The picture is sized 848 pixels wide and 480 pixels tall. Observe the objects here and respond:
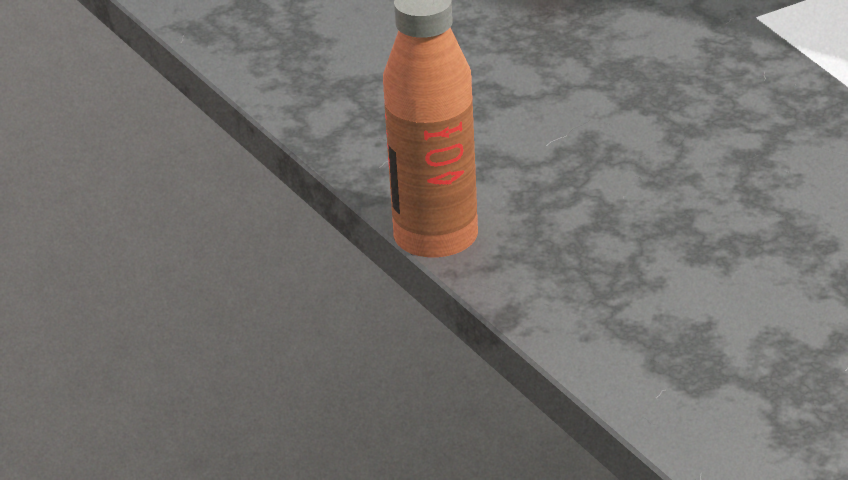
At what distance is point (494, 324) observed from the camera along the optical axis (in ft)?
4.17

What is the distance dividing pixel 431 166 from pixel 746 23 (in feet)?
1.02

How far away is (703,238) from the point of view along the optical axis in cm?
132.4

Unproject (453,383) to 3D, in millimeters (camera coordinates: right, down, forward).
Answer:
(28, 137, 2299)

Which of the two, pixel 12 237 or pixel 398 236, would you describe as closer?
pixel 398 236

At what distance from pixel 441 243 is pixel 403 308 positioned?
42.66 inches

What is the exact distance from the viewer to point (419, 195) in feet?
4.26

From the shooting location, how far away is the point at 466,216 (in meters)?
1.31

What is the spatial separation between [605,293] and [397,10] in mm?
189

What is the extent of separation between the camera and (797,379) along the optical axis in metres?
1.22

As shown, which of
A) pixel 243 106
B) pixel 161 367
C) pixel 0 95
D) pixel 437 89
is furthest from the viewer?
pixel 0 95

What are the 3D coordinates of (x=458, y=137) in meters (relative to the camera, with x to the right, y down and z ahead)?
(0.018, -0.055, 1.281)

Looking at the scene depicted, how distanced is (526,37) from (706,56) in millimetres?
114

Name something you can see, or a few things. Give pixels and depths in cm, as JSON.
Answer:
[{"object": "bottle", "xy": [430, 133], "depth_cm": 127.3}]

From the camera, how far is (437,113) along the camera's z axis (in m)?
1.27

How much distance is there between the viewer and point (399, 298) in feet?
7.91

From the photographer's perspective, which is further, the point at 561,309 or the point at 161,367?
the point at 161,367

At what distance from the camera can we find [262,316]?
7.867ft
